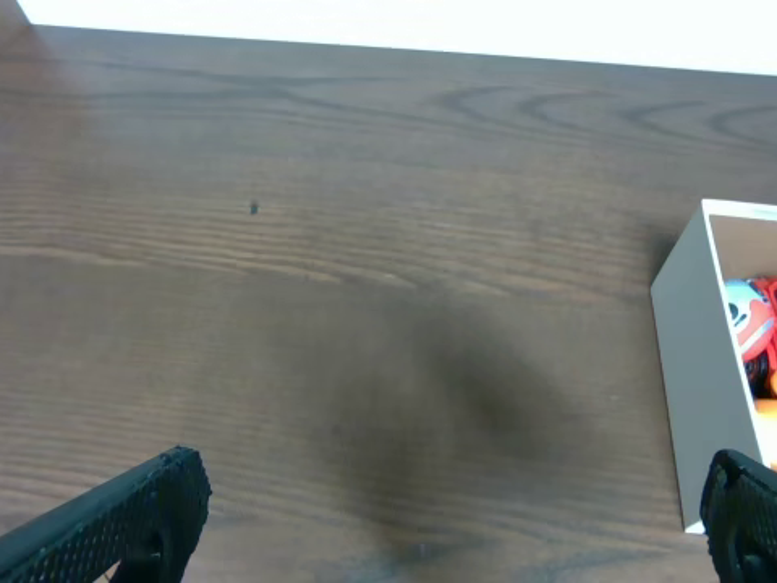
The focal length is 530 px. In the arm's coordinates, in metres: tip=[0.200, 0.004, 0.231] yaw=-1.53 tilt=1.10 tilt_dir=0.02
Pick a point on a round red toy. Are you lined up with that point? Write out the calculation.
Round red toy: at (751, 313)
Spot straight below the gripper: below the picture
Error right in the picture ≈ 0.200 m
Error up in the picture ≈ 0.157 m
Picture right, in the arm's axes = (cos(yaw), sin(yaw)) = (cos(-1.53), sin(-1.53)) = (0.041, -0.999)
Picture up, in the arm's axes = (-sin(yaw), cos(yaw)) = (0.999, 0.041)
Move = error right * picture right + error up * picture up = 0.200 * (0.041, -0.999) + 0.157 * (0.999, 0.041) = (0.165, -0.193) m
New position = tip + move = (0.200, 0.004) + (0.165, -0.193) = (0.365, -0.189) m
Distance to move = sqrt(0.165^2 + (-0.193)^2) = 0.254 m
Lined up (within 0.02 m)? 0.254 >= 0.02, so no
